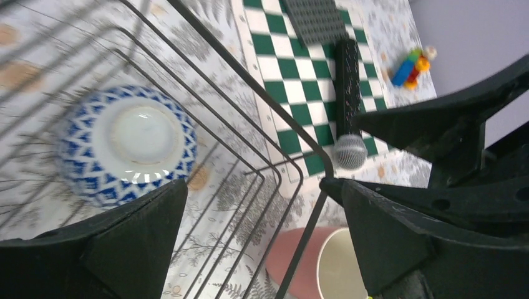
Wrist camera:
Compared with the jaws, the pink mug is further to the right in the image.
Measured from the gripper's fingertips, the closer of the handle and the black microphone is the black microphone.
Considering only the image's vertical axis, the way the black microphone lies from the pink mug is up.
